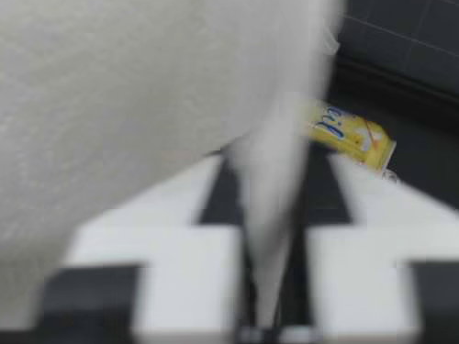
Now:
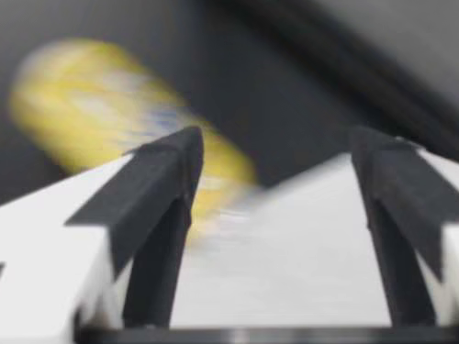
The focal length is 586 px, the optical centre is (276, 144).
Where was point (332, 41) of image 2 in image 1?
[385, 76]
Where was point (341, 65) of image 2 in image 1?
[398, 88]
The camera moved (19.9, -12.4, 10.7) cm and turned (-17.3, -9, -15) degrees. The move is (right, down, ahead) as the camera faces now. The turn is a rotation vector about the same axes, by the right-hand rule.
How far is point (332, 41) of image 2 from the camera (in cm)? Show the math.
In image 1: (385, 76)
Lens distortion: small
With the camera's turn undone = (385, 76) rotated by (17.3, 9, 15) degrees = (538, -73)
Shift in x = 538 − 332 = 206 px
Pixels from centre = 538 − 276 = 262 px
Depth = (focal length × move right − pixels from centre × move ahead) ÷ shift = (586 × 19.9 − 262 × 10.7) ÷ 206 = (11661.4 − 2803.4) ÷ 206 = 8858 ÷ 206 = 43.0 cm
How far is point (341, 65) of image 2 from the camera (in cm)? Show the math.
In image 1: (398, 88)
Lens distortion: small
With the camera's turn undone = (398, 88) rotated by (17.3, 9, 15) degrees = (547, -56)
Shift in x = 547 − 341 = 206 px
Pixels from centre = 547 − 276 = 271 px
Depth = (focal length × move right − pixels from centre × move ahead) ÷ shift = (586 × 19.9 − 271 × 10.7) ÷ 206 = (11661.4 − 2899.7) ÷ 206 = 8761.7 ÷ 206 = 42.5 cm
